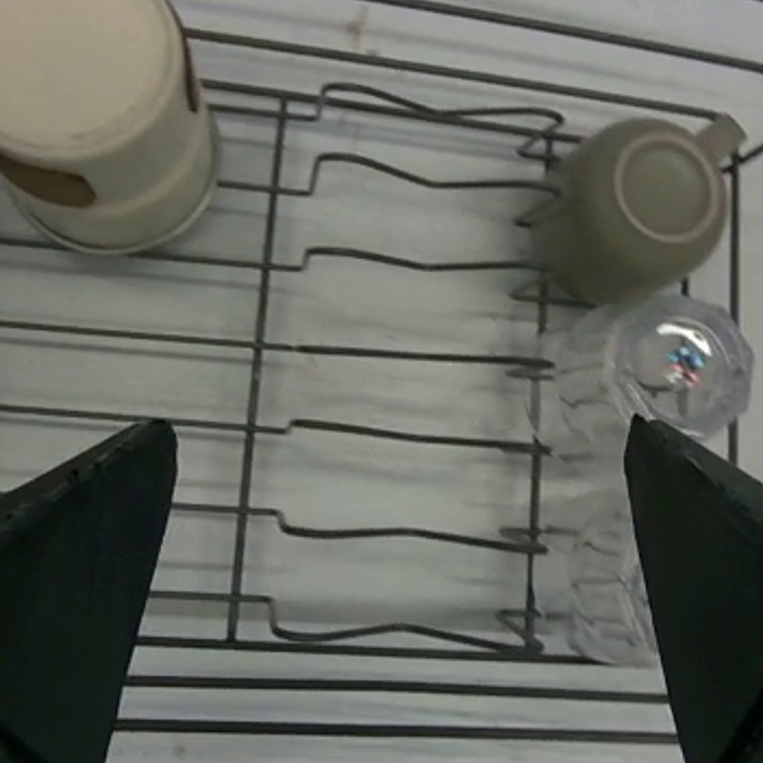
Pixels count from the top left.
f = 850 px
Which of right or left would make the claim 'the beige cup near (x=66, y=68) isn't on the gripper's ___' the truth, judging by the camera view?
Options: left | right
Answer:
right
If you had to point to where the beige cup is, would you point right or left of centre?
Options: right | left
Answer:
left
